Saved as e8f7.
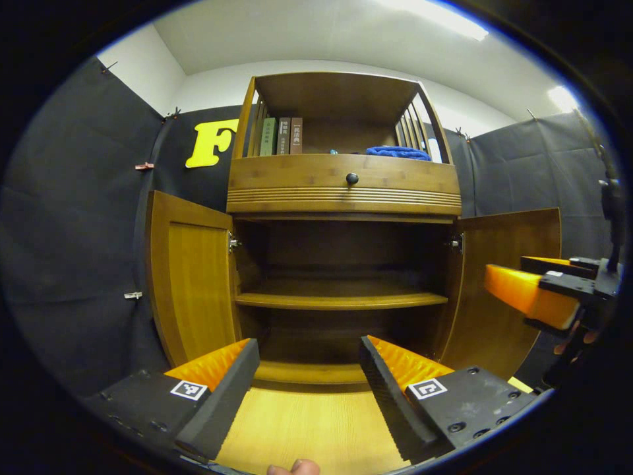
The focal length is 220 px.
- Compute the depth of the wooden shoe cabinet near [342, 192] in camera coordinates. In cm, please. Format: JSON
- {"result_cm": 44.5}
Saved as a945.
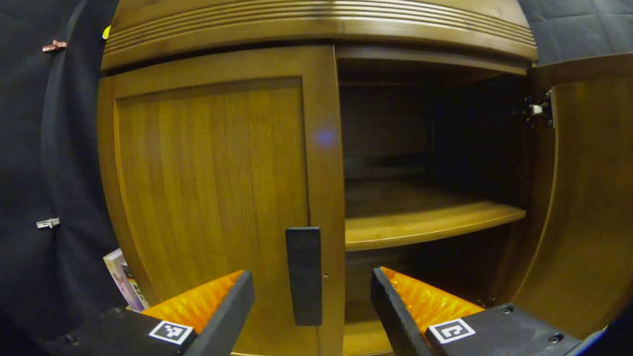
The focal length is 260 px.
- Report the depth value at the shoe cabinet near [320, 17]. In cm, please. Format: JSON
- {"result_cm": 19.6}
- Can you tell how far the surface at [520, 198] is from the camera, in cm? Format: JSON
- {"result_cm": 27.3}
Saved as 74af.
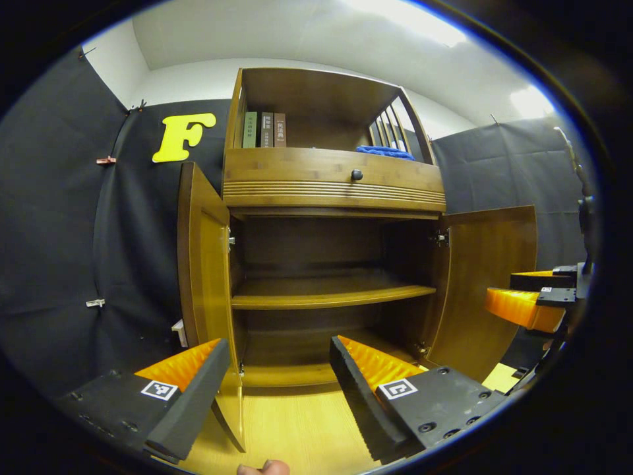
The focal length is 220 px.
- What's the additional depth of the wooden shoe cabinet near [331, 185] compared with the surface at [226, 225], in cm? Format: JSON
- {"result_cm": 7.9}
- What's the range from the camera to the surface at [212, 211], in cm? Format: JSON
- {"result_cm": 22.2}
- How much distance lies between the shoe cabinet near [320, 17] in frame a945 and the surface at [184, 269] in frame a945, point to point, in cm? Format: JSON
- {"result_cm": 35.2}
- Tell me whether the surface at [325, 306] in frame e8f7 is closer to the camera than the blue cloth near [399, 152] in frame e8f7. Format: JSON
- {"result": true}
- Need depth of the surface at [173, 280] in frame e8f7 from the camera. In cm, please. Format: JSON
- {"result_cm": 21.7}
